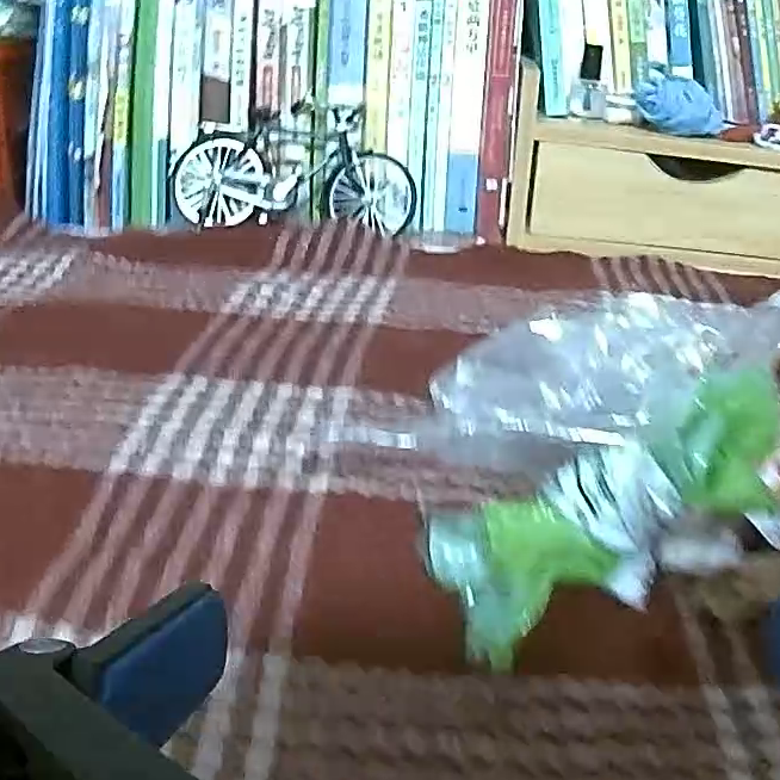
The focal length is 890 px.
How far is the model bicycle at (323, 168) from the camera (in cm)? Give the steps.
Actual span ~ 16.9 cm
Opposite edges: (177, 162), (410, 172)
Apparent span = sqrt((410 - 177)**2 + (172 - 162)**2) = 233 px
Distance from the camera = focal length * actual span / apparent span = 890 * 16.9 / 233 = 64.6 cm
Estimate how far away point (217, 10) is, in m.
0.573
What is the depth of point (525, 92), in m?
0.595
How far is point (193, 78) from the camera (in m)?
0.586
